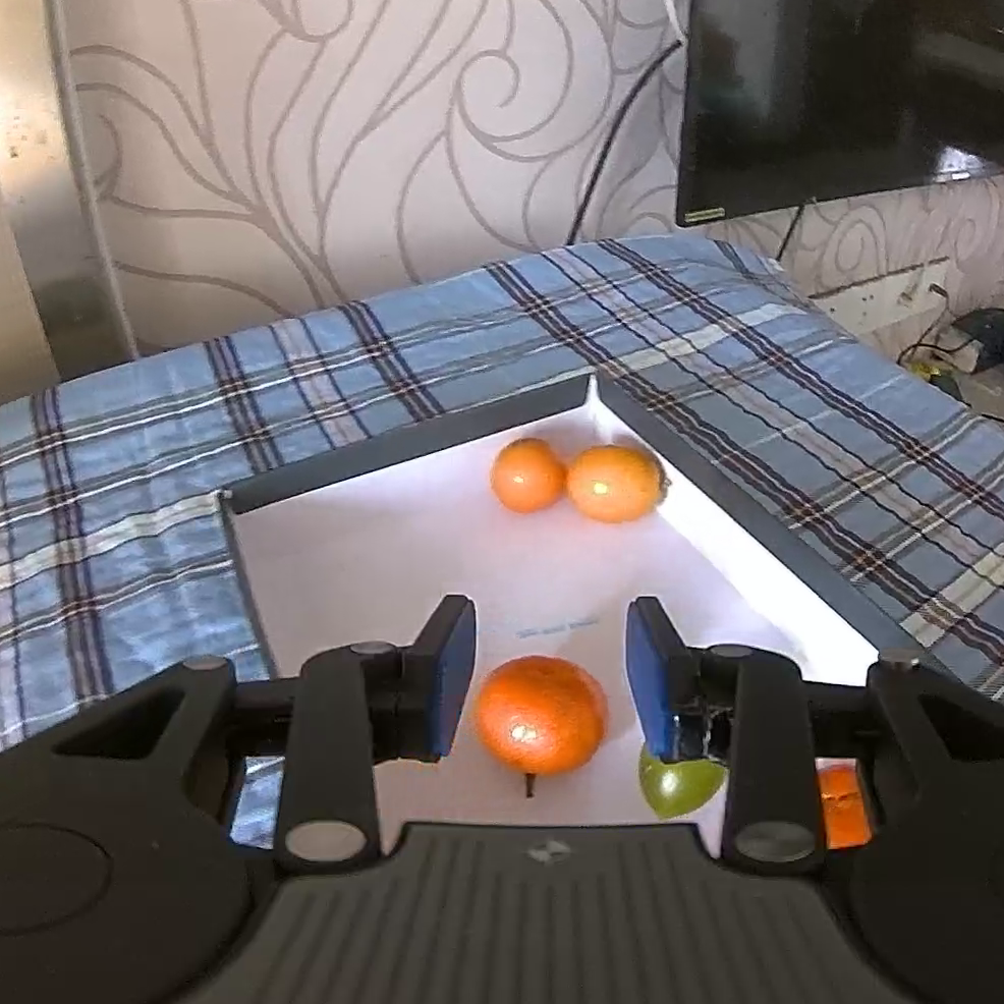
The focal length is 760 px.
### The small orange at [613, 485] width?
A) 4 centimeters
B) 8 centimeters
A

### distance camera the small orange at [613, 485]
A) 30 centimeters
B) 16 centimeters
A

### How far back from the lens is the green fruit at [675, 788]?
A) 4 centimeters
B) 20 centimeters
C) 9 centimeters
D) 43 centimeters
B

